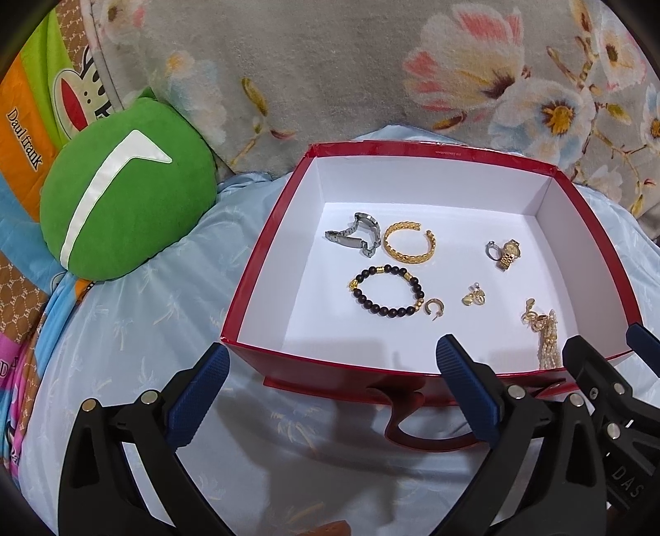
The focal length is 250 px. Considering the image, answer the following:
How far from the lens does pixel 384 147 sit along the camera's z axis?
0.263 meters

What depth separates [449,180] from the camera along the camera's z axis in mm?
275

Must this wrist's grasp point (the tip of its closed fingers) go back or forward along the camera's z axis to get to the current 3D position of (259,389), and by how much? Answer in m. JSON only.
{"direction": "forward", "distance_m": 0.061}

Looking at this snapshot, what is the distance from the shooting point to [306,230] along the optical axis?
0.886 feet

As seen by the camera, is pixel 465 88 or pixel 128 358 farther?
pixel 465 88

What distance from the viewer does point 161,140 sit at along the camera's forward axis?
1.002 ft

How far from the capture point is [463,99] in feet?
0.857

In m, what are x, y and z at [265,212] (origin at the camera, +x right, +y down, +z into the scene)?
(-0.086, -0.074, 0.324)

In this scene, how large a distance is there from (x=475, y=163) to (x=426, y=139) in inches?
4.31

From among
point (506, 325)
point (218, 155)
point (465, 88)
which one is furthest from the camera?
point (218, 155)

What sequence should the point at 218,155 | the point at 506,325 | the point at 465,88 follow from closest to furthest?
the point at 506,325 < the point at 465,88 < the point at 218,155

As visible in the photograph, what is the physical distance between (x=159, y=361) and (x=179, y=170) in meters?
0.289

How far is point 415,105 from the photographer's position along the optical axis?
0.293m

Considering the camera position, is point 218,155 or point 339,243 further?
point 218,155

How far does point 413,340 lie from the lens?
0.671ft

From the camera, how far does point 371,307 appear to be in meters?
0.226

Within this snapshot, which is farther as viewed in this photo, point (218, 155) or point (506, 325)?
point (218, 155)

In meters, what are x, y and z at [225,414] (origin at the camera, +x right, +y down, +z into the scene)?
(-0.088, 0.123, 0.174)

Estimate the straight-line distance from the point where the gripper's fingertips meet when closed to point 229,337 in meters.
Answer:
0.059

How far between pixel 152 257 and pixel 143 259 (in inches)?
0.66

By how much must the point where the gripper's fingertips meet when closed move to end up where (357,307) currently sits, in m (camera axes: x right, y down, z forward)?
(0.026, 0.002, 0.102)

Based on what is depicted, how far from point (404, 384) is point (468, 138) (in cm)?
37.0

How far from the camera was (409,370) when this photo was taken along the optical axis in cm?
18.9

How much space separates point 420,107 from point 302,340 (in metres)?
0.339

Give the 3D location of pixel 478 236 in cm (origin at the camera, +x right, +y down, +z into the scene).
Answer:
(17.9, -3.8, 26.8)

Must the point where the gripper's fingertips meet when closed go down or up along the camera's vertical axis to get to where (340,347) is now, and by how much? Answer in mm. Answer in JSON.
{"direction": "down", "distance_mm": 34}

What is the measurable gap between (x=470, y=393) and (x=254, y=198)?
33.9cm
